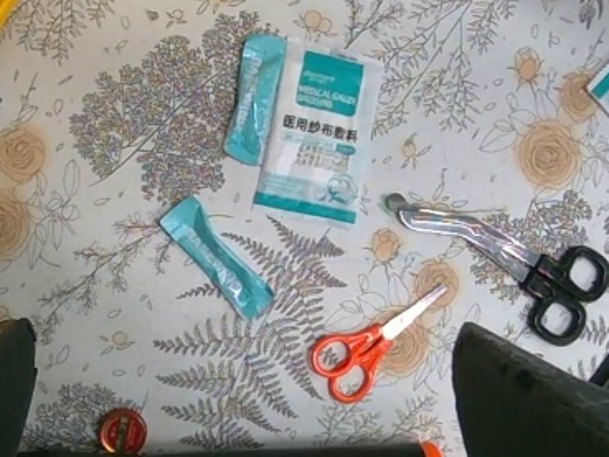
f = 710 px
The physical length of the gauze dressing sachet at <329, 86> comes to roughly 9.7 cm.
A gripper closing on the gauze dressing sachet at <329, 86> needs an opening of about 5.7 cm.
